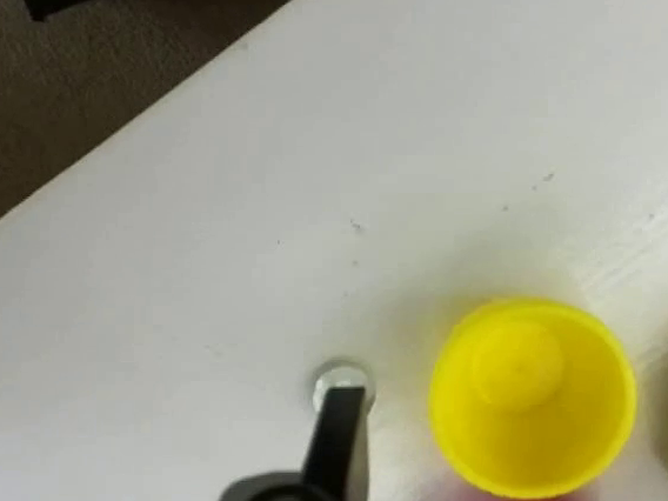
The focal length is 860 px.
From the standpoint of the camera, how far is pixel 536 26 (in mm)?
251

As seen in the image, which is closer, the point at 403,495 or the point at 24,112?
the point at 403,495

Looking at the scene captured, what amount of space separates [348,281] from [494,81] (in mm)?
76

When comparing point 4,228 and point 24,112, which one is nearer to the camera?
point 4,228

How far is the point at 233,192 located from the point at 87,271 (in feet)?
0.173

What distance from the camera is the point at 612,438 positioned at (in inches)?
9.55

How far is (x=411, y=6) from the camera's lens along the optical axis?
0.831 feet

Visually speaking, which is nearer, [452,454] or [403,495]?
[452,454]

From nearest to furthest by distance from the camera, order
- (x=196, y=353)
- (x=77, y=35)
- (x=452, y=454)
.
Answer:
1. (x=452, y=454)
2. (x=196, y=353)
3. (x=77, y=35)

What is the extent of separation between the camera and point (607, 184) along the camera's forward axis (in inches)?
10.24

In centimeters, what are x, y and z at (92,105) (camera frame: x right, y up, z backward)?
(-31.9, 19.3, -122.0)

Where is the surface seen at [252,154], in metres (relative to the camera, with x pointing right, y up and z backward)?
(-0.024, 0.029, -0.267)

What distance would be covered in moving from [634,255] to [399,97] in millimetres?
89

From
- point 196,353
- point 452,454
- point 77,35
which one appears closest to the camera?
point 452,454

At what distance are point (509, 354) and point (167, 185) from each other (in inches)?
4.64

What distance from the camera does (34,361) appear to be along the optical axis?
28.8 centimetres

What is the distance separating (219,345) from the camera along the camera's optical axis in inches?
11.12

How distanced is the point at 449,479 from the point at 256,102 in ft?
0.454

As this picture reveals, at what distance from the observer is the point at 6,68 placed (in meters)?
1.224

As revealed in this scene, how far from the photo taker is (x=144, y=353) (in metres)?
0.285

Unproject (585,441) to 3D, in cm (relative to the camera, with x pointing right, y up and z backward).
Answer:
(7.5, -5.7, -25.0)

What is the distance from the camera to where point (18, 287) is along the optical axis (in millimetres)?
283

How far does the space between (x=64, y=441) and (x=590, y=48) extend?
0.687 ft
